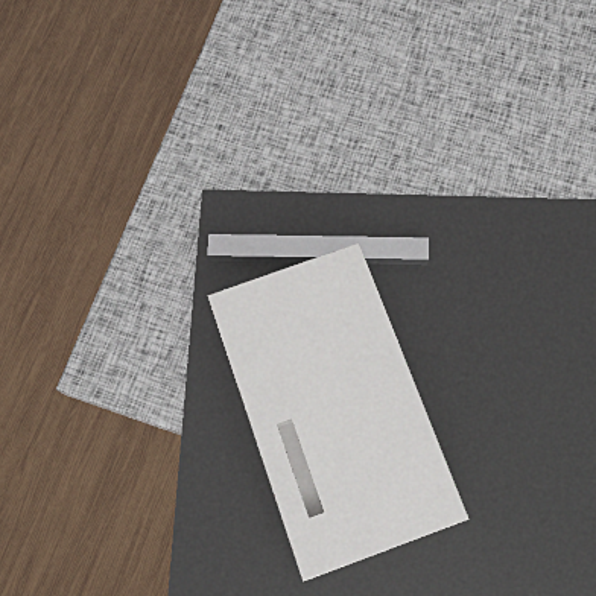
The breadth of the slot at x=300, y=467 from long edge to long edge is 11 mm.
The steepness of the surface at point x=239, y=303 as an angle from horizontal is 0°.
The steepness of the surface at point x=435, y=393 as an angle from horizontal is 0°.
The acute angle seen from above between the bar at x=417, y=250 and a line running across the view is 2°.
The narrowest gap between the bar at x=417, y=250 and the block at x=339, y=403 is 6 mm.
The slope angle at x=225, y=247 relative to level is 2°.
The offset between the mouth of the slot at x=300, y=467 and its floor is 15 mm.
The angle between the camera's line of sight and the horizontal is 74°.
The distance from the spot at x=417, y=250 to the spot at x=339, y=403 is 147 mm.
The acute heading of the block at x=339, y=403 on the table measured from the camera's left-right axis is 71°.
